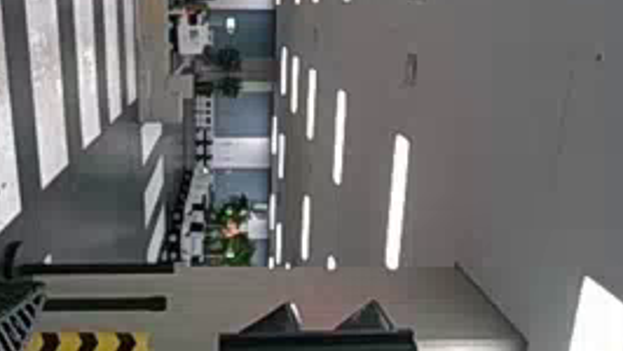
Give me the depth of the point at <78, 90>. The camera is 3728 millimetres from the point at <78, 90>.
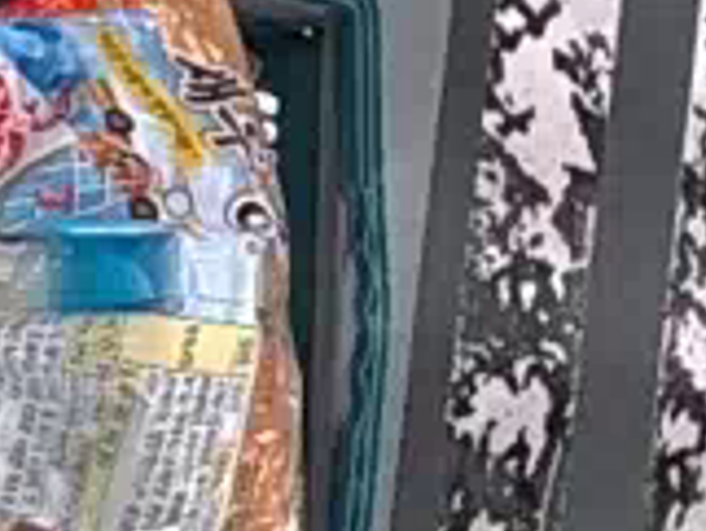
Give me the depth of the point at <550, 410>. The camera is 1984 millimetres from the point at <550, 410>.
